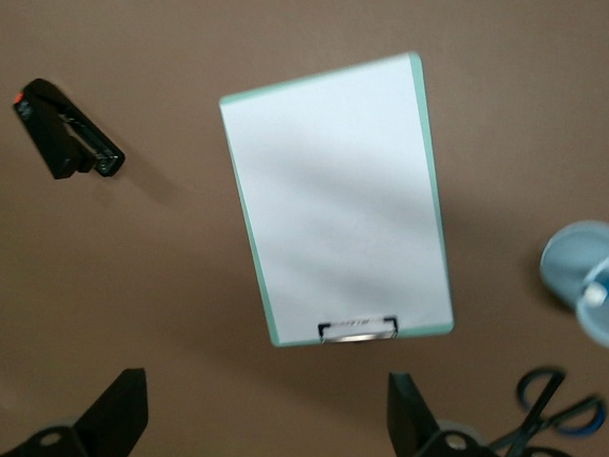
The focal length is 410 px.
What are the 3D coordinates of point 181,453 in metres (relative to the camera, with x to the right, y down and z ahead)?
(-0.182, 0.331, 0.595)

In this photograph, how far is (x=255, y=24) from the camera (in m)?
0.444

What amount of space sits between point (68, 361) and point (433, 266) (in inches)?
20.99

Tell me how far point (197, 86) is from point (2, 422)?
0.625m

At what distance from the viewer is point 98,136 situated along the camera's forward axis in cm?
49.6

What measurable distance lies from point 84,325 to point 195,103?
0.354 metres

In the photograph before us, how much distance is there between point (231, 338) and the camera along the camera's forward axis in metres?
0.536

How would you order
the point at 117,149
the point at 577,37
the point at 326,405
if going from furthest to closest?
the point at 326,405
the point at 117,149
the point at 577,37

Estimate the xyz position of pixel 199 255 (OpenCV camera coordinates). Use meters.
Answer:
(-0.133, 0.034, 0.517)

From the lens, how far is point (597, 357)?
0.457 metres

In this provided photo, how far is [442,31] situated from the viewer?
414 millimetres

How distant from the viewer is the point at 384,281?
1.573 ft

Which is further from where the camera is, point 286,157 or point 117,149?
point 117,149

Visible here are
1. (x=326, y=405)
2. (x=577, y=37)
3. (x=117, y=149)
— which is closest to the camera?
(x=577, y=37)

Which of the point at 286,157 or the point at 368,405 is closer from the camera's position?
the point at 286,157

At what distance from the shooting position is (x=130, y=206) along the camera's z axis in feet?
1.707

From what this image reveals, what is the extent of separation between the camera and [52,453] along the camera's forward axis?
0.323 feet

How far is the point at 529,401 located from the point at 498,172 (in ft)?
0.893

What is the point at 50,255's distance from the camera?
0.559 meters

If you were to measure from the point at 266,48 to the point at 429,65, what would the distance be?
0.174 m

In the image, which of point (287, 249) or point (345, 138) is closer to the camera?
point (345, 138)

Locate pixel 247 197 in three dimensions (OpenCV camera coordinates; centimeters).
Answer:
(-6.8, -3.7, 48.8)

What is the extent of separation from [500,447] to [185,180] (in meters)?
0.503
